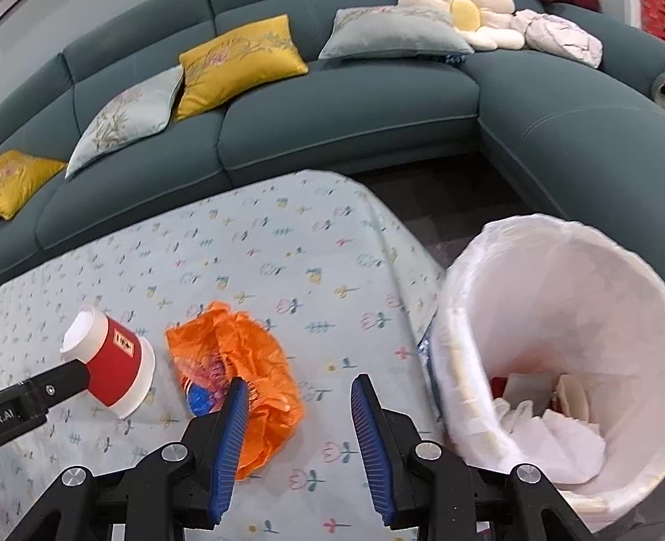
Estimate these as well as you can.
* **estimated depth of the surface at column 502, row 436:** 16.9 cm.
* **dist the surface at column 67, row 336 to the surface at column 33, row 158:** 149.5 cm.
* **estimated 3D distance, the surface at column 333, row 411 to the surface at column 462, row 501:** 18.2 cm.
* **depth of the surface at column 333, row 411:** 23.0 cm.
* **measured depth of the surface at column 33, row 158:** 104.3 cm.
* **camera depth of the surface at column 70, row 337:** 21.5 cm.
